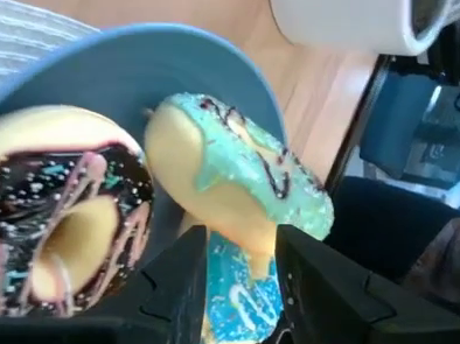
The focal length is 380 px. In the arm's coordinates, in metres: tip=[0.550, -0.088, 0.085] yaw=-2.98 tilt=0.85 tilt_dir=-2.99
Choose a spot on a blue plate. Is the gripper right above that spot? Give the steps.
Blue plate: pixel (169, 67)
Spot straight below the gripper: (143, 203)
Offset right in the image ≈ 0.025 m
Offset up in the image ≈ 0.045 m
Image right, in the arm's axes = (cos(yaw), sin(yaw)) = (cos(-2.98), sin(-2.98)) = (-0.987, -0.161)
Image up, in the arm's axes = (-sin(yaw), cos(yaw)) = (0.161, -0.987)
Move = offset right × image right + offset up × image up = 0.025 × (-0.987, -0.161) + 0.045 × (0.161, -0.987) = (-0.017, -0.048) m
New position = tip + move = (0.550, -0.088) + (-0.017, -0.048) = (0.533, -0.136) m
Distance to move = √((-0.017)² + (-0.048)²) = 0.051 m
Lined up (within 0.02 m)? 0.051 ≥ 0.02, so no
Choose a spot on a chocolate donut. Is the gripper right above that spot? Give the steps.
Chocolate donut: pixel (41, 240)
Spot straight below the gripper: (143, 203)
Offset right in the image ≈ -0.040 m
Offset up in the image ≈ 0.004 m
Image right, in the arm's axes = (cos(yaw), sin(yaw)) = (cos(-2.98), sin(-2.98)) = (-0.987, -0.161)
Image up, in the arm's axes = (-sin(yaw), cos(yaw)) = (0.161, -0.987)
Move = offset right × image right + offset up × image up = -0.040 × (-0.987, -0.161) + 0.004 × (0.161, -0.987) = (0.040, 0.002) m
New position = tip + move = (0.550, -0.088) + (0.040, 0.002) = (0.590, -0.086) m
Distance to move = √(0.040² + 0.002²) = 0.040 m
Lined up (within 0.02 m)? 0.040 ≥ 0.02, so no
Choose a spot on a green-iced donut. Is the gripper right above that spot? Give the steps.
Green-iced donut: pixel (244, 170)
Spot straight below the gripper: (143, 203)
Offset right in the image ≈ 0.021 m
Offset up in the image ≈ 0.013 m
Image right, in the arm's axes = (cos(yaw), sin(yaw)) = (cos(-2.98), sin(-2.98)) = (-0.987, -0.161)
Image up, in the arm's axes = (-sin(yaw), cos(yaw)) = (0.161, -0.987)
Move = offset right × image right + offset up × image up = 0.021 × (-0.987, -0.161) + 0.013 × (0.161, -0.987) = (-0.019, -0.016) m
New position = tip + move = (0.550, -0.088) + (-0.019, -0.016) = (0.531, -0.104) m
Distance to move = √((-0.019)² + (-0.016)²) = 0.025 m
Lined up (within 0.02 m)? 0.025 ≥ 0.02, so no
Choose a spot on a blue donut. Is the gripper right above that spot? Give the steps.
Blue donut: pixel (232, 300)
Spot straight below the gripper: (143, 203)
Offset right in the image ≈ 0.031 m
Offset up in the image ≈ -0.051 m
Image right, in the arm's axes = (cos(yaw), sin(yaw)) = (cos(-2.98), sin(-2.98)) = (-0.987, -0.161)
Image up, in the arm's axes = (-sin(yaw), cos(yaw)) = (0.161, -0.987)
Move = offset right × image right + offset up × image up = 0.031 × (-0.987, -0.161) + (-0.051) × (0.161, -0.987) = (-0.039, 0.045) m
New position = tip + move = (0.550, -0.088) + (-0.039, 0.045) = (0.511, -0.043) m
Distance to move = √((-0.039)² + 0.045²) = 0.060 m
Lined up (within 0.02 m)? 0.060 ≥ 0.02, so no
